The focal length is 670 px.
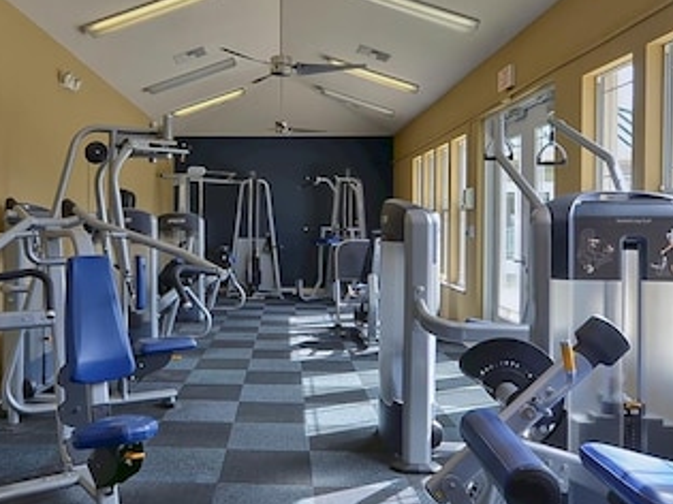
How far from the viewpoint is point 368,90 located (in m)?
8.85

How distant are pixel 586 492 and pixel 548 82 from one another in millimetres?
3407

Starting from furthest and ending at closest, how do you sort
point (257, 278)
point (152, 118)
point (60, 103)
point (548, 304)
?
point (257, 278), point (152, 118), point (60, 103), point (548, 304)

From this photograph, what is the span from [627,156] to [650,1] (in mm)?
1084

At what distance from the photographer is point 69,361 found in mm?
2753

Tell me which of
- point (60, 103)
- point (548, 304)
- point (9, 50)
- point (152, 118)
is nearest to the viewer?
point (548, 304)

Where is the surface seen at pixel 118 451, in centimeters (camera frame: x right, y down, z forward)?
(-85, 77, 254)

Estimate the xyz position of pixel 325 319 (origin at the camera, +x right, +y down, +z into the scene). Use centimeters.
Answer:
(-17, 83, 843)

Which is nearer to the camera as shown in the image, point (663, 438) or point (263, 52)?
point (663, 438)

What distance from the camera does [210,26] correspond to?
20.8ft

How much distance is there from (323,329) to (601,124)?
394 centimetres

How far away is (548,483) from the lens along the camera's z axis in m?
1.52

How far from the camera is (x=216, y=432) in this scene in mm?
3911

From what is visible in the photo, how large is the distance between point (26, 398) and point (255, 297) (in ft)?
20.9

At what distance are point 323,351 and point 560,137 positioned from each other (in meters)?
2.84

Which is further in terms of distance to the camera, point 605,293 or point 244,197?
point 244,197

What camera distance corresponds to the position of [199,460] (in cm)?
346

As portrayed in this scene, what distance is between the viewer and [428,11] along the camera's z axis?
5408 mm

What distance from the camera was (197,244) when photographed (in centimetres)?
787

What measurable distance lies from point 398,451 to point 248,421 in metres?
1.00

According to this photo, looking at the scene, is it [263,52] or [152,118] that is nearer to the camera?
[263,52]

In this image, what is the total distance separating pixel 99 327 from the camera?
9.33 feet

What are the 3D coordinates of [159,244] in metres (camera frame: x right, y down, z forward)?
(-0.89, -0.04, 3.27)
